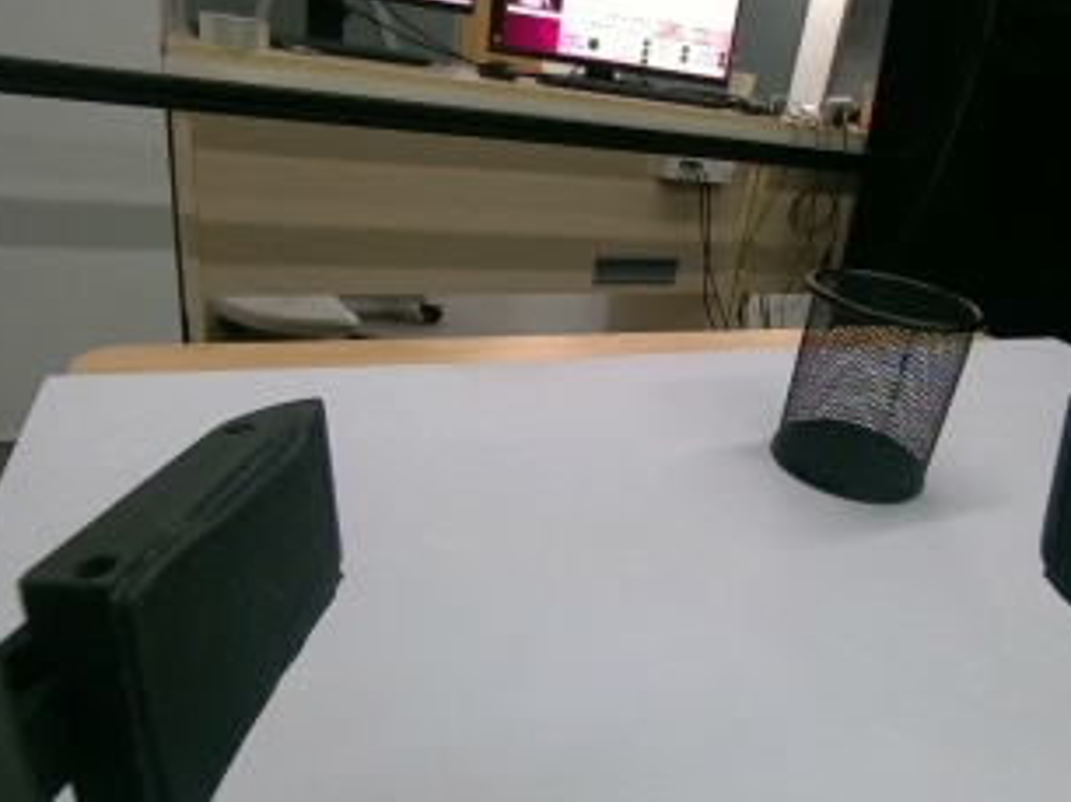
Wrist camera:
If a robot used the monitor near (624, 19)'s position as its estimate of where the cup is, which way would that estimate be off in the image, right or left? -> left
After trading the spots of the cup and the monitor, which way would the cup have moved in the picture, left or right? -> left
Would the cup need a longer hook than the monitor to pull it in to the camera? -> no
If a horizontal line sweeps up the photo from its bottom edge, which would it touch first, the cup or the monitor? -> the cup
